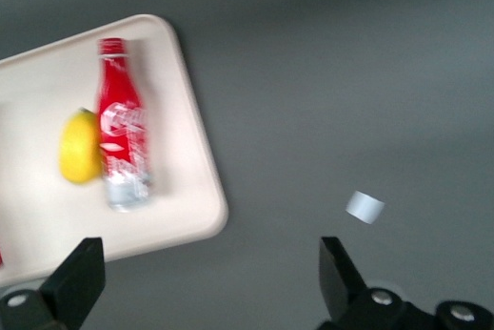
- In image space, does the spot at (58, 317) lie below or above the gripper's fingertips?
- below
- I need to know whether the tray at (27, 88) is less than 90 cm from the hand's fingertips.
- yep
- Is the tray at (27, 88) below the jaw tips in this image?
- nope
